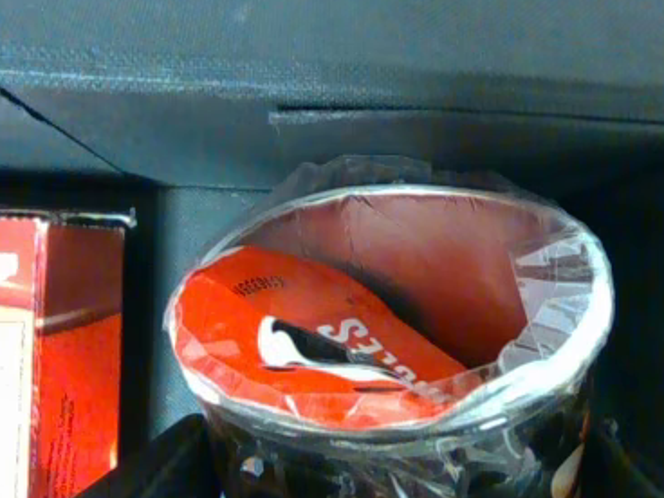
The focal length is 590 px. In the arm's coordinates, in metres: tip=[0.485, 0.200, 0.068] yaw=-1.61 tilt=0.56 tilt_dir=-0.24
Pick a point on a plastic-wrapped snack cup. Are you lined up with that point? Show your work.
Plastic-wrapped snack cup: pixel (390, 356)
Where the gripper would land: (392, 459)
Error right in the picture ≈ -0.003 m
Error up in the picture ≈ 0.018 m
Picture right, in the arm's axes = (cos(yaw), sin(yaw)) = (cos(-1.61), sin(-1.61)) = (-0.039, -0.999)
Picture up, in the arm's axes = (-sin(yaw), cos(yaw)) = (0.999, -0.039)
Move = error right × picture right + error up × picture up = -0.003 × (-0.039, -0.999) + 0.018 × (0.999, -0.039) = (0.018, 0.002) m
Target = tip + move = (0.485, 0.200) + (0.018, 0.002) = (0.503, 0.202) m
Length of the move = √(0.018² + 0.002²) = 0.018 m
Lined up (within 0.02 m)? 0.018 < 0.02, so yes
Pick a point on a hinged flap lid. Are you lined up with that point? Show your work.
Hinged flap lid: pixel (255, 4)
Where the gripper would land: (392, 459)
Error right in the picture ≈ -0.025 m
Error up in the picture ≈ 0.077 m
Picture right, in the arm's axes = (cos(yaw), sin(yaw)) = (cos(-1.61), sin(-1.61)) = (-0.039, -0.999)
Picture up, in the arm's axes = (-sin(yaw), cos(yaw)) = (0.999, -0.039)
Move = error right × picture right + error up × picture up = -0.025 × (-0.039, -0.999) + 0.077 × (0.999, -0.039) = (0.078, 0.022) m
Target = tip + move = (0.485, 0.200) + (0.078, 0.022) = (0.563, 0.222) m
Length of the move = √(0.078² + 0.022²) = 0.081 m
Lined up (within 0.02 m)? 0.081 ≥ 0.02, so no
